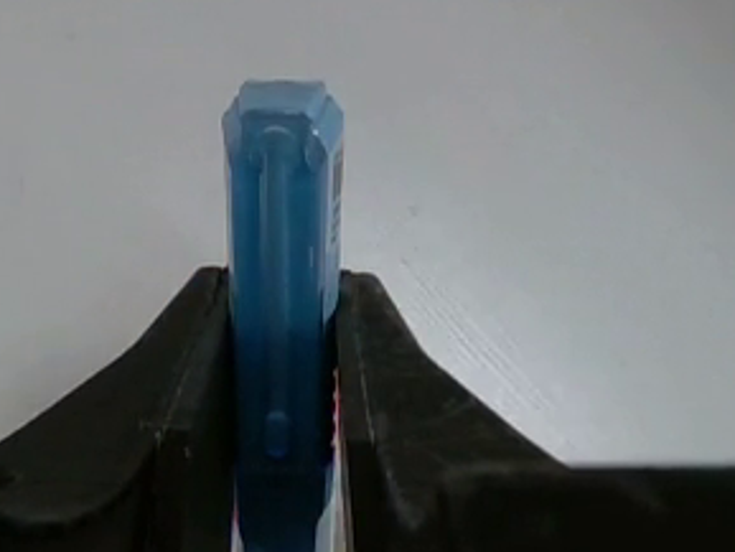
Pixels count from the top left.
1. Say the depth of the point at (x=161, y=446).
about 83 mm
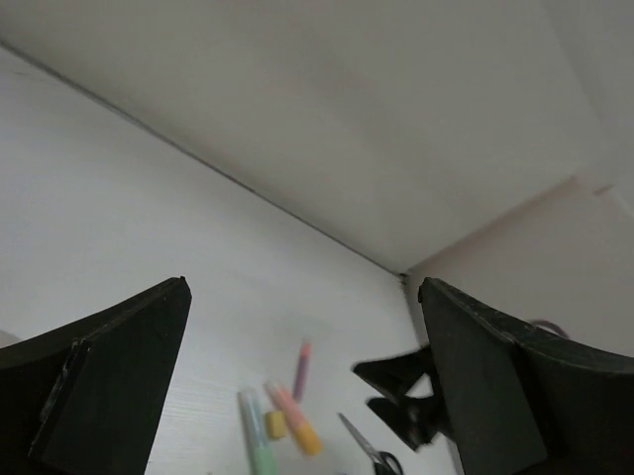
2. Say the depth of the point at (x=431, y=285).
about 140 mm
